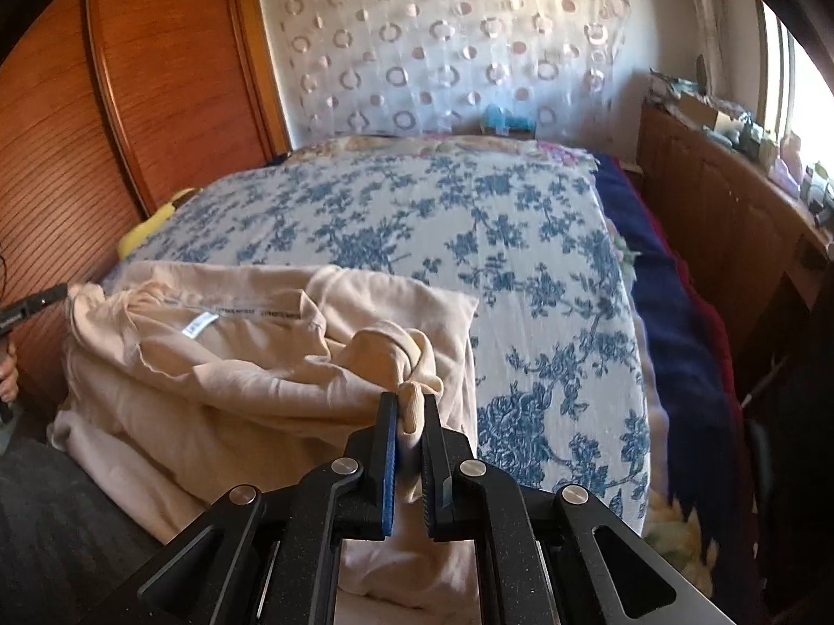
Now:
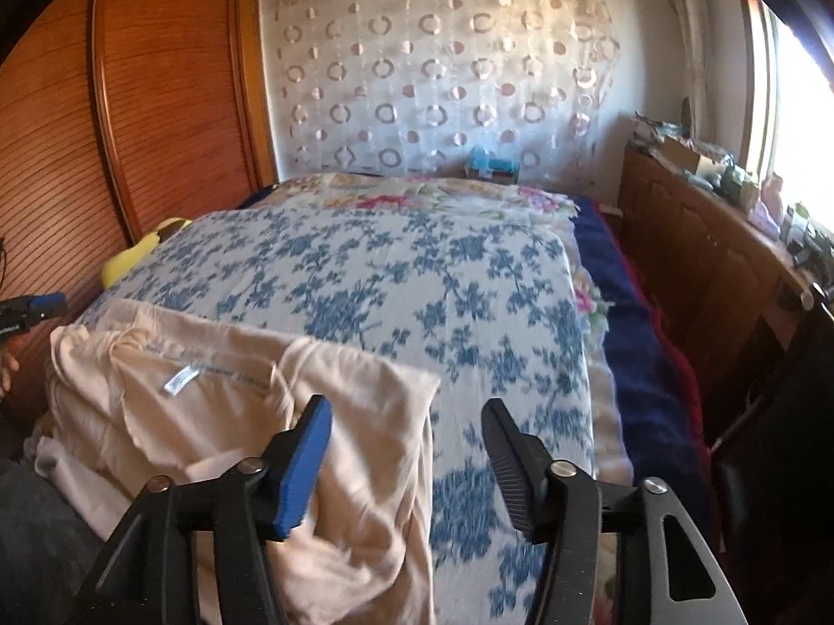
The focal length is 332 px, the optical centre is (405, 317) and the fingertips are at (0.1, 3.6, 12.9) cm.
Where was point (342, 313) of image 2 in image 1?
[369, 248]
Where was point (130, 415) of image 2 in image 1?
[147, 363]
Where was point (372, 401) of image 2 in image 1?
[408, 321]
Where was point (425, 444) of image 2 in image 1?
[467, 366]
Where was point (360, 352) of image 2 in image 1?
[391, 276]
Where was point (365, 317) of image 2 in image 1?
[393, 250]
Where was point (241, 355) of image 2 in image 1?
[263, 293]
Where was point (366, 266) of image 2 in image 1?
[390, 204]
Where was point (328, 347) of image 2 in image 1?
[357, 273]
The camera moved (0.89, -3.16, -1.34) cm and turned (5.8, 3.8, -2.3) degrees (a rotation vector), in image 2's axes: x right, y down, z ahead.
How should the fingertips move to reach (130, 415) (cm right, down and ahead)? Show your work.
Same point in image 1: (147, 363)
Lens distortion: too large to triangulate
Depth by eye ~ 19.8 cm
Right of the camera ~ -23.1 cm
Down from the camera ~ 8.2 cm
Offset = (right, down, depth) - fingertips = (-23.1, 8.2, 19.8) - (0.1, 3.6, 12.9) = (-23.2, 4.6, 6.9) cm
Between the fingers? no
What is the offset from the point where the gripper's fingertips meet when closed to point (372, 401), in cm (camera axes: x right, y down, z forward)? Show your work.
Same point in image 1: (408, 321)
Lens distortion: small
With the camera's turn undone = (408, 321) rotated by (-5.8, -3.8, 2.3) degrees = (385, 354)
Disparity in y = 354 - 401 = -47 px
Pixels from centre = 354 - 317 = 37 px
Depth = (focal length * move down - pixels from centre * move ahead) / disparity = (332 * (-3.16) - 37 * (-1.34)) / (-47) = (-1049.12 - (-49.58)) / (-47) = -999.54 / (-47) = 21.3 cm
Right of the camera = (x - centre x) * depth / focal length = (372 - 405) * 21.3 / 332 = -2.1 cm
Down from the camera = (y - centre y) * depth / focal length = (401 - 317) * 21.3 / 332 = 5.4 cm
Offset = (right, down, depth) - fingertips = (-2.1, 5.4, 21.3) - (0.1, 3.6, 12.9) = (-2.2, 1.8, 8.4) cm
Between the fingers? no
